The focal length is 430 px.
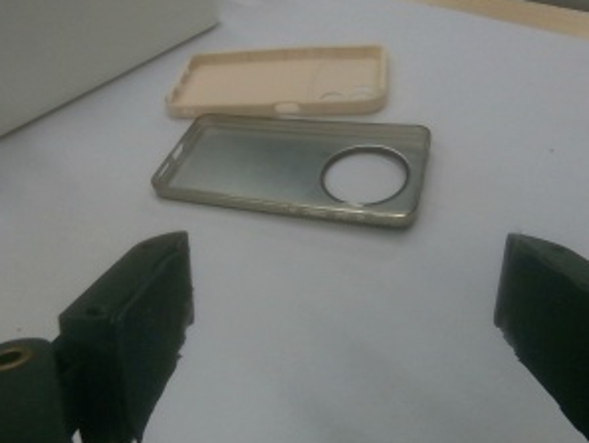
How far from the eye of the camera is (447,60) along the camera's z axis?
0.335m

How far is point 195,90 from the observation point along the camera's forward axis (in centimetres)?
35.2

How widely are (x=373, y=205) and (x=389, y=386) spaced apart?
0.103m

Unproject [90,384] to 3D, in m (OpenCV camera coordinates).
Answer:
(-0.031, 0.025, 0.066)

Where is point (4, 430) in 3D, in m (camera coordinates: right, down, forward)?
(-0.033, 0.024, 0.049)

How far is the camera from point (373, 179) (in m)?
0.259

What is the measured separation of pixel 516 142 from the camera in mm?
263

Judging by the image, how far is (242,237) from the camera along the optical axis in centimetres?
24.3

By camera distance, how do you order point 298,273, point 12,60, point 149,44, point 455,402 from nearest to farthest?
point 455,402, point 298,273, point 12,60, point 149,44

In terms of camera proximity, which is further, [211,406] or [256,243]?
[256,243]

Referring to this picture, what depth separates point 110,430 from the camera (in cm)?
6.7

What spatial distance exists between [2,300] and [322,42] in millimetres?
307

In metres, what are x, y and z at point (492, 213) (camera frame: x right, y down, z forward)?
(0.107, -0.004, 0.229)

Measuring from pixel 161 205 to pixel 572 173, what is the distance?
242 mm

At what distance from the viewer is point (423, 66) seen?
1.095 ft

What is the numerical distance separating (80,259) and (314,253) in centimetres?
13.5

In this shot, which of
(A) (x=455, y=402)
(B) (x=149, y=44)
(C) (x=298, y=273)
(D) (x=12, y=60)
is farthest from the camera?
(B) (x=149, y=44)

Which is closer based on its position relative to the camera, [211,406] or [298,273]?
[211,406]

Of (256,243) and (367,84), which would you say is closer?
(256,243)

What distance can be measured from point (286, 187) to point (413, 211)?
7.7cm

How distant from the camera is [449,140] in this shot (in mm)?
273

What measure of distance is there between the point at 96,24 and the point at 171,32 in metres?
0.068

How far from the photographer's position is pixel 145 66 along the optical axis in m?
0.390
